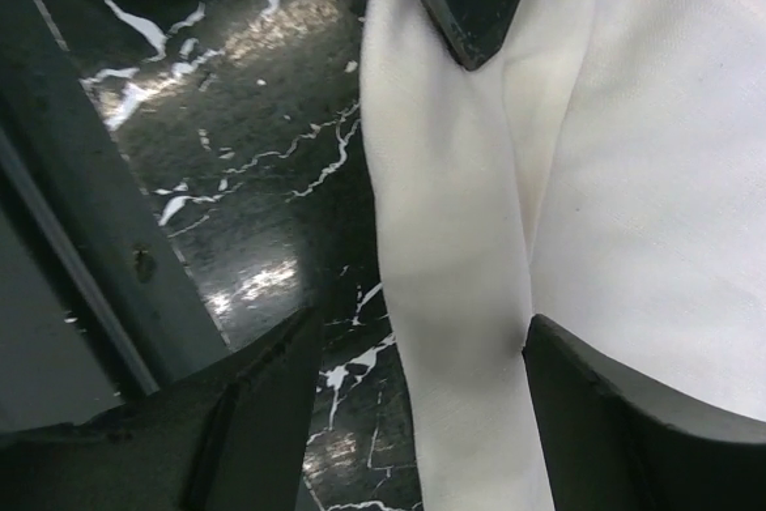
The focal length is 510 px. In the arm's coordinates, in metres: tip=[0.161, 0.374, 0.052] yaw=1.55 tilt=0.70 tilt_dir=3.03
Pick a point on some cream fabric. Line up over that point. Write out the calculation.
Cream fabric: at (625, 181)
Where the gripper would land: (414, 313)
Error right in the picture ≈ 0.078 m
Error up in the picture ≈ 0.040 m
Picture right, in the arm's axes = (cos(yaw), sin(yaw)) = (cos(1.55), sin(1.55)) = (0.021, 1.000)
Picture up, in the arm's axes = (-sin(yaw), cos(yaw)) = (-1.000, 0.021)
Move = error right × picture right + error up × picture up = 0.078 × (0.021, 1.000) + 0.040 × (-1.000, 0.021) = (-0.038, 0.079) m
Goal = tip + move = (0.161, 0.374) + (-0.038, 0.079) = (0.123, 0.453) m
Distance to move = √((-0.038)² + 0.079²) = 0.088 m
Lined up to begin with (within 0.02 m)? 0.088 ≥ 0.02, so no
